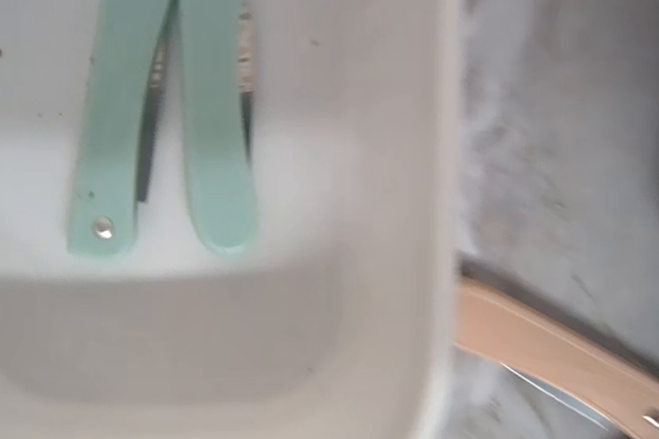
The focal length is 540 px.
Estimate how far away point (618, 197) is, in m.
0.187
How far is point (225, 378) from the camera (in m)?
0.192
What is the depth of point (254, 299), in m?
0.190
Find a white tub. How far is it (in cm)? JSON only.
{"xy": [186, 408], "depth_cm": 19.3}
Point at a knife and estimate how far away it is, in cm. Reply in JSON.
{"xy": [560, 361], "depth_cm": 18.2}
